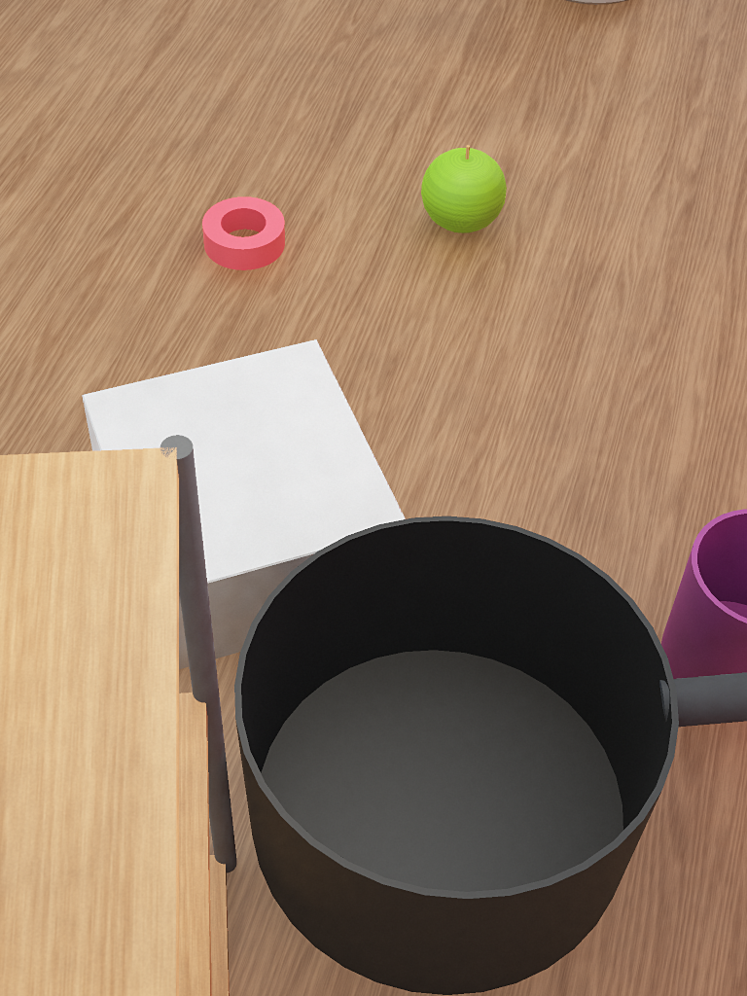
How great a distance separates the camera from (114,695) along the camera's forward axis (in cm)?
39.2

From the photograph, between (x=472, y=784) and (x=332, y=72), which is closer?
(x=472, y=784)

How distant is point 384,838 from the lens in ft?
2.29

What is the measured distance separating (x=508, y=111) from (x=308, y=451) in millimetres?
463

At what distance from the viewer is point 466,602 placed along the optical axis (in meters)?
0.74

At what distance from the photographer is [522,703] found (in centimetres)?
75.0

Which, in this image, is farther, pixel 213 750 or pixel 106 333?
pixel 106 333

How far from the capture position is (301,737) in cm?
73.3

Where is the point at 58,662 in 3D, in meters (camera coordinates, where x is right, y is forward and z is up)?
(-0.090, 0.398, -0.047)

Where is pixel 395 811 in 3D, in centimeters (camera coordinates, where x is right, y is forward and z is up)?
(1.1, 70.7, -16.0)

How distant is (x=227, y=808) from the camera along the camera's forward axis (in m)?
0.64

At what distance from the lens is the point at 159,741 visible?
0.38 metres

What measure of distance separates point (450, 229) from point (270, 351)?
0.23 metres

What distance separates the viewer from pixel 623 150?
3.540ft

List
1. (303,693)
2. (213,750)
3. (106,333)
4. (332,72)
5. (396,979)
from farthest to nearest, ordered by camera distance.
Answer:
(332,72) → (106,333) → (303,693) → (396,979) → (213,750)

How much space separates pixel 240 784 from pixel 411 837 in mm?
93

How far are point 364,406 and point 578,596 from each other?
25.5 cm
